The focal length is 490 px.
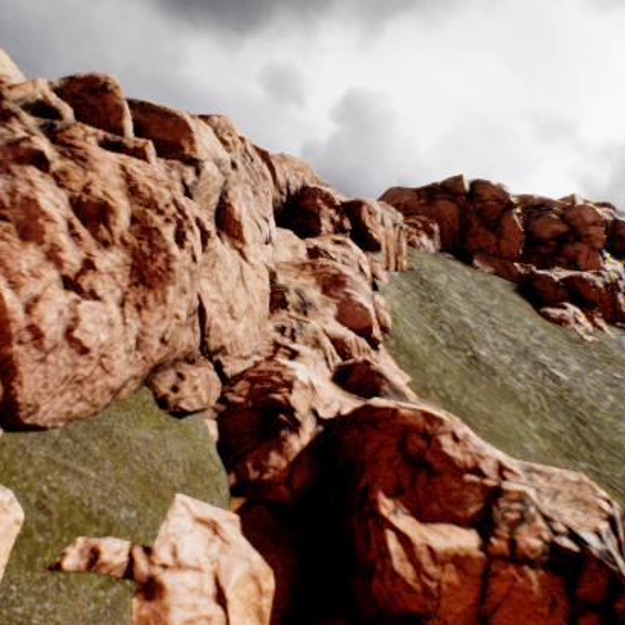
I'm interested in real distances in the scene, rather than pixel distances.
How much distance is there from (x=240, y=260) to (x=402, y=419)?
9019 millimetres

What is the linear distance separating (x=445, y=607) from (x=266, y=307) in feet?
39.9

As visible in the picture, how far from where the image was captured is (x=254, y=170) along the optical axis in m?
25.9

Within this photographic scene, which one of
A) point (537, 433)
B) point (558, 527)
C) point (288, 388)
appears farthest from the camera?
point (537, 433)

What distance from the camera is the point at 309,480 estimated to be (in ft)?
41.6

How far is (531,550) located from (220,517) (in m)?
6.76

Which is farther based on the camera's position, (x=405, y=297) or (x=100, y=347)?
(x=405, y=297)

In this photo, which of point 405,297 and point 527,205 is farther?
point 527,205

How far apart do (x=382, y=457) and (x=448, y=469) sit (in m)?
1.58

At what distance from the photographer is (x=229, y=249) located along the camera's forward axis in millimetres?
18535

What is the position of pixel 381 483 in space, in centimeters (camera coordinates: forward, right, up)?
(1210, 158, -396)

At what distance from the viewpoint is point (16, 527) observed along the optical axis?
817 centimetres

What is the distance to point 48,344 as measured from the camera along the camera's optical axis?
9798mm

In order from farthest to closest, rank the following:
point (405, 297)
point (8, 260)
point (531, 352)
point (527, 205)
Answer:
point (527, 205)
point (531, 352)
point (405, 297)
point (8, 260)

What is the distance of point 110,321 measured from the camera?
11.0 meters

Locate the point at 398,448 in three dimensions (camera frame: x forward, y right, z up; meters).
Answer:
(12.56, 2.06, -3.27)

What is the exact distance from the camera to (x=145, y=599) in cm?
873

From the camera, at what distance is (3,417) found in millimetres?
9216

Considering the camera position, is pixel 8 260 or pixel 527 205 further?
pixel 527 205

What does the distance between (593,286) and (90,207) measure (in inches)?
2323

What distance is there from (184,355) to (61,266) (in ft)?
14.2

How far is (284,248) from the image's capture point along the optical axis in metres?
31.5

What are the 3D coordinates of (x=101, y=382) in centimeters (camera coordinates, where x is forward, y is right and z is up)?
(1073, -468, -152)
